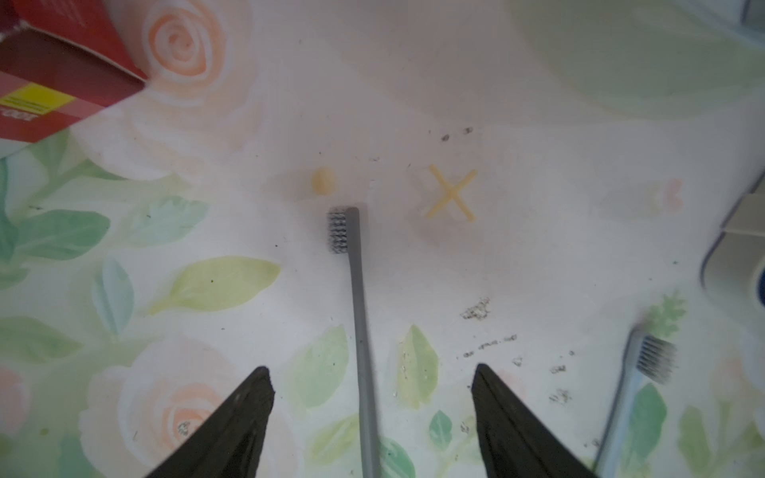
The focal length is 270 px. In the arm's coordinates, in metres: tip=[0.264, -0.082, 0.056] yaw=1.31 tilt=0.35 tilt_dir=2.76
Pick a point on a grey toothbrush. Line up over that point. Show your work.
Grey toothbrush: at (359, 315)
Going straight down, the gripper lands at: (370, 324)
Gap right in the picture ≈ -0.005 m
Gap up in the picture ≈ 0.005 m
Picture right, in the arm's axes = (cos(yaw), sin(yaw)) = (cos(1.31), sin(1.31)) = (0.258, 0.966)
Picture up, in the arm's axes = (-sin(yaw), cos(yaw)) = (-0.966, 0.258)
Move = gap right * picture right + gap up * picture up = -0.005 * (0.258, 0.966) + 0.005 * (-0.966, 0.258) = (-0.006, -0.004) m
Goal = tip + move = (0.264, -0.082) + (-0.006, -0.004) = (0.258, -0.086) m
Distance to move = sqrt((-0.006)^2 + (-0.004)^2) = 0.007 m
Lined up already (within 0.02 m)? 0.007 < 0.02, so yes
